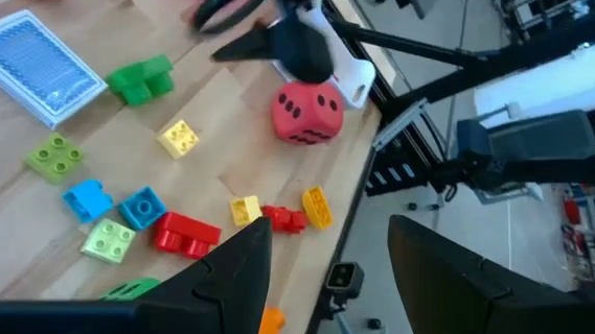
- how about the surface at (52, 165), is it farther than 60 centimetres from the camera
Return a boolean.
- False
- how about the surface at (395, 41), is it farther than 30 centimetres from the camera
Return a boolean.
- True
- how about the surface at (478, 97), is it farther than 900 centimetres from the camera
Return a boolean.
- False
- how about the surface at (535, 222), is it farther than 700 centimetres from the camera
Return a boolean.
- False
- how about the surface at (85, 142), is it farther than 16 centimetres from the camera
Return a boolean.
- True
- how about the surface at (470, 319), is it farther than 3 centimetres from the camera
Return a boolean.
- True
